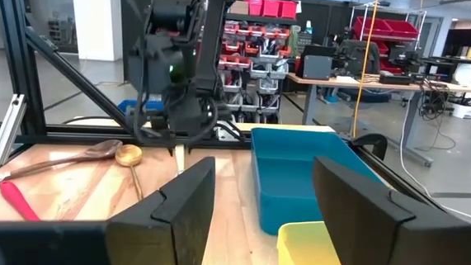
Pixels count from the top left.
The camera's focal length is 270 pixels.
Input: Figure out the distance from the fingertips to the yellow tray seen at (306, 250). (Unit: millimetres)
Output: 236 millimeters
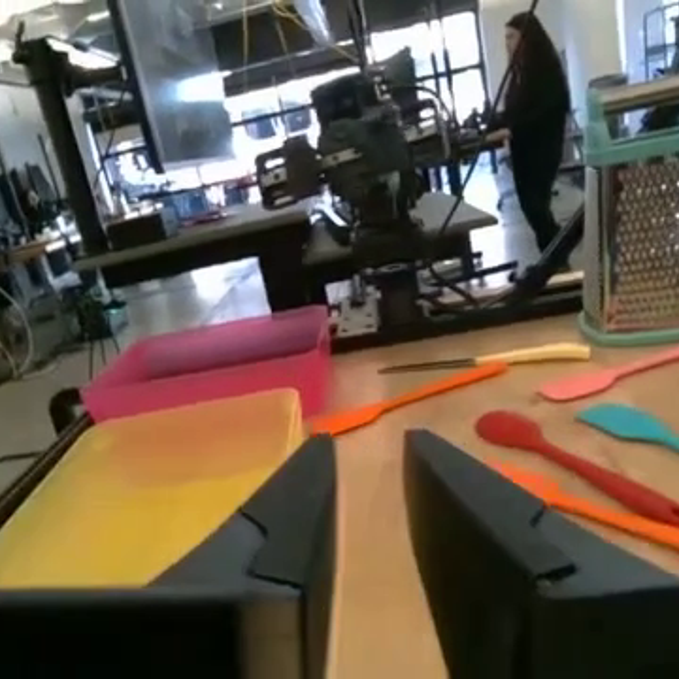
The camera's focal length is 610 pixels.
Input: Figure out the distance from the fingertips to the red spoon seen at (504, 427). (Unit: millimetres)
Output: 418 millimeters
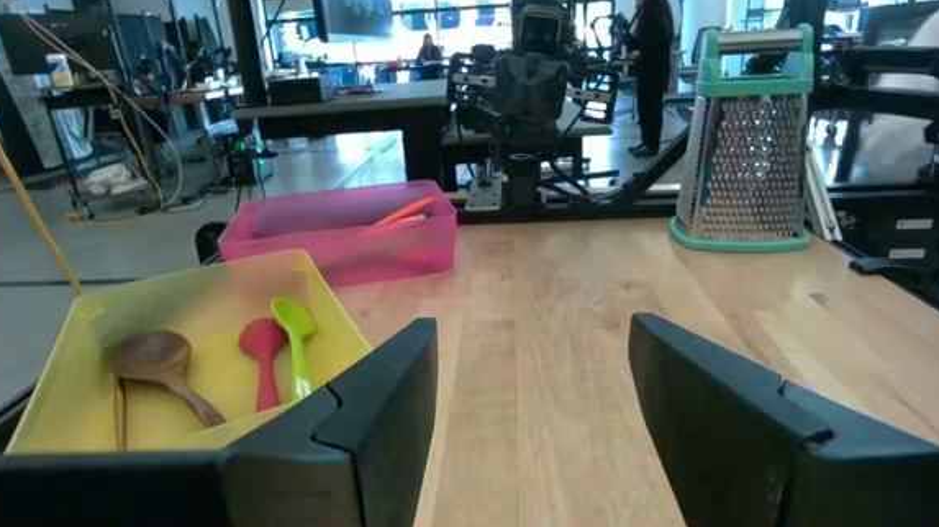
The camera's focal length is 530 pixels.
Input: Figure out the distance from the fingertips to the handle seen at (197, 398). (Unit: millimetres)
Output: 361 millimeters
